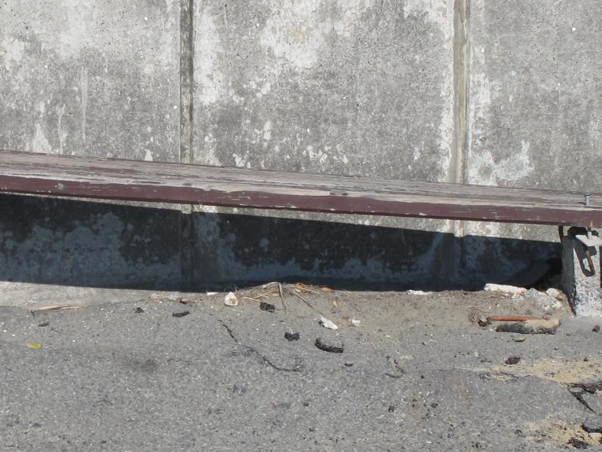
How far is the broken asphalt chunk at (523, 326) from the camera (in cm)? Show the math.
Opposite edges: (496, 326), (559, 326)
Actual span: about 20.6 cm
Span in the image = 559 - 496 = 63 px
Focal length: about 1190 px
Distance from the camera = focal length * actual span / span in the image = 1190 * 20.6 / 63 = 389.1 cm
